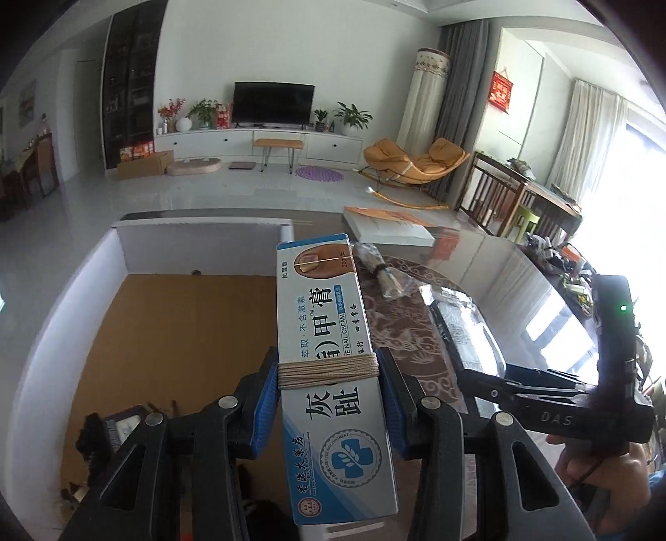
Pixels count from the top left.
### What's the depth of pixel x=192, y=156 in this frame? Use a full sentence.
The distance from the camera to pixel x=192, y=156 is 2370 millimeters.

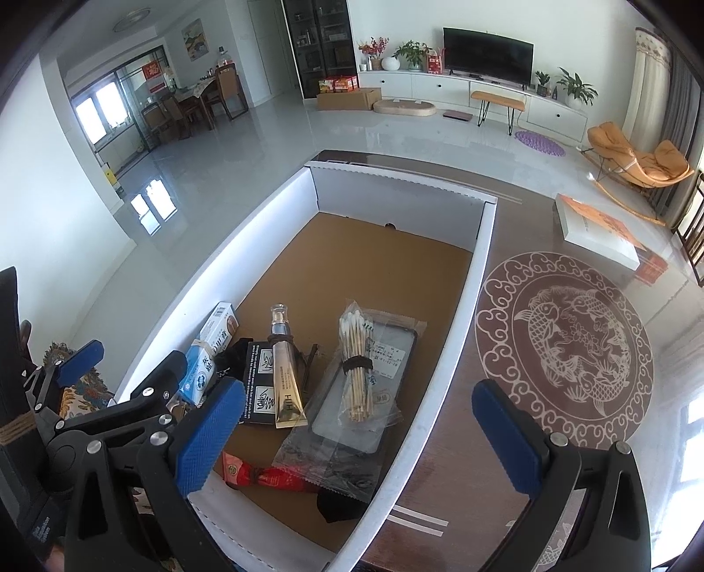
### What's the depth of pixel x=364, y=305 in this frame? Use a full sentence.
The distance from the camera to pixel x=364, y=305 is 363 millimeters.

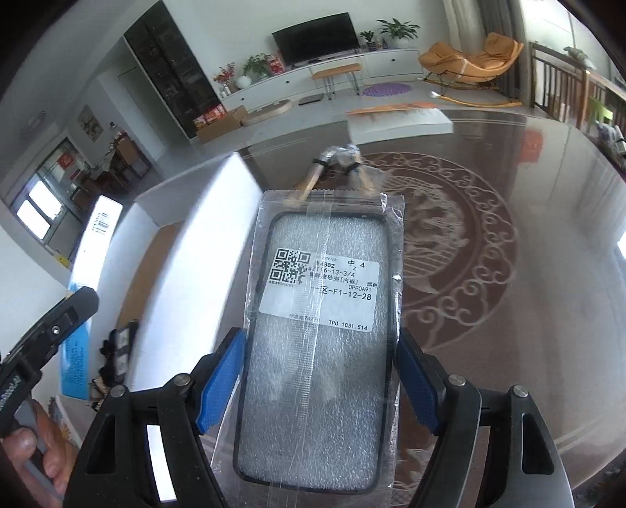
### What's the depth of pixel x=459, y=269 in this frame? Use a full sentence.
The distance from the camera to pixel x=459, y=269 is 227 millimeters.

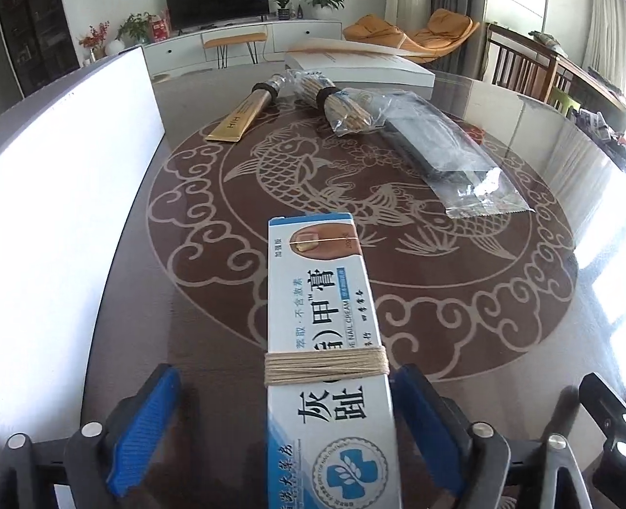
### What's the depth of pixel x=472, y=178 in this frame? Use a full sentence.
The distance from the camera to pixel x=472, y=178 is 205 millimeters.

